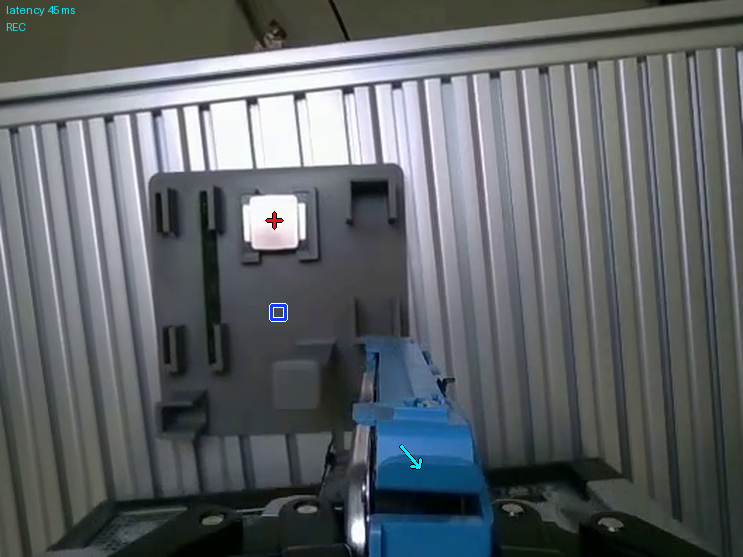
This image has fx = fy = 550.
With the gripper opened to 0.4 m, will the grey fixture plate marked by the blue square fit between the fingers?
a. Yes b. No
a

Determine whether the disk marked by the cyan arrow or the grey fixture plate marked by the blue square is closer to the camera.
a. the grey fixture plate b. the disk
b

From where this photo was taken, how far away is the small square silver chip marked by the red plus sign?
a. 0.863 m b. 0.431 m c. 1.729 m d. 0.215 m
b

